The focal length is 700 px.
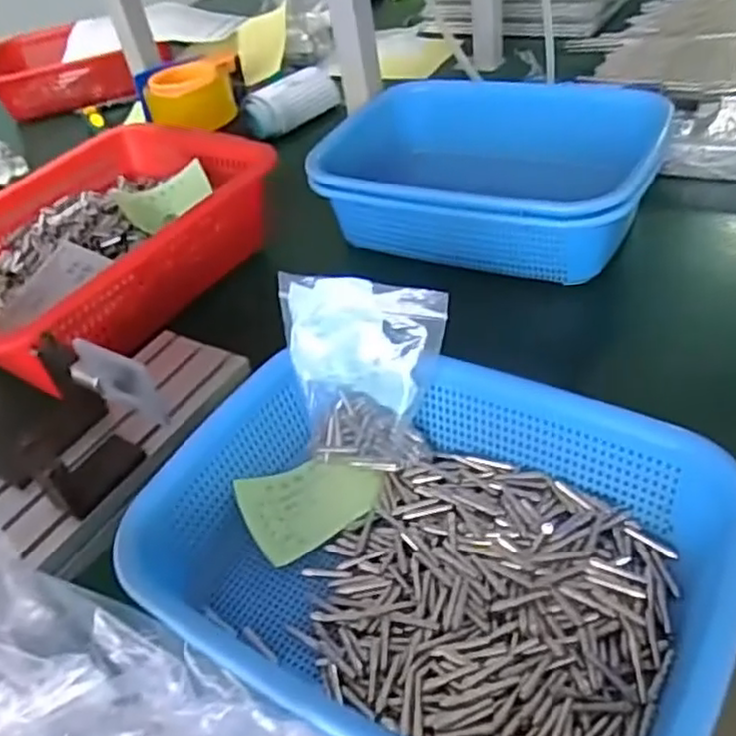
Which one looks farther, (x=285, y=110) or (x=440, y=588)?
(x=285, y=110)

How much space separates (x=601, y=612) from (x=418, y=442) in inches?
5.76

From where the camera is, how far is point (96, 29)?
1.08 meters

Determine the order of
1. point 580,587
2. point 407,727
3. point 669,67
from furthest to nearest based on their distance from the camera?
1. point 669,67
2. point 580,587
3. point 407,727

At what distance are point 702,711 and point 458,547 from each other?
147 millimetres

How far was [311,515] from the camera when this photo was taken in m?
0.43

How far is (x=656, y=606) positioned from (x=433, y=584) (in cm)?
11.2

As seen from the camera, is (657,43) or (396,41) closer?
(657,43)

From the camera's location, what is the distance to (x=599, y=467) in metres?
0.39

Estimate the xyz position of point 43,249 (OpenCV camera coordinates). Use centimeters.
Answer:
(-28.0, -10.2, 60.5)

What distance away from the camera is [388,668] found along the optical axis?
344 millimetres

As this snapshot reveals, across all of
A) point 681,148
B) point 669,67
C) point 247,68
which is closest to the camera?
point 681,148

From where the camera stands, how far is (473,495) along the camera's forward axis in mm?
413

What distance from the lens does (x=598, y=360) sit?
1.993ft

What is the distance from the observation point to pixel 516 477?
1.375ft

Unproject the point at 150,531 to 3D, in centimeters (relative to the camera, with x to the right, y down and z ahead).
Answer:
(-11.7, 8.8, 37.8)

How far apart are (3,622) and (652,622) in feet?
1.01

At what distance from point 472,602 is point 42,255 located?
46.3 centimetres

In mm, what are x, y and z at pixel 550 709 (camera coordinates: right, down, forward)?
(83, 155, 319)

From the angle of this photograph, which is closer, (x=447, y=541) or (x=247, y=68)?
(x=447, y=541)

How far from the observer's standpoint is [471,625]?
353 millimetres

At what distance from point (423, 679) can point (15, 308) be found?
0.43 metres

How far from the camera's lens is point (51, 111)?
102.9cm
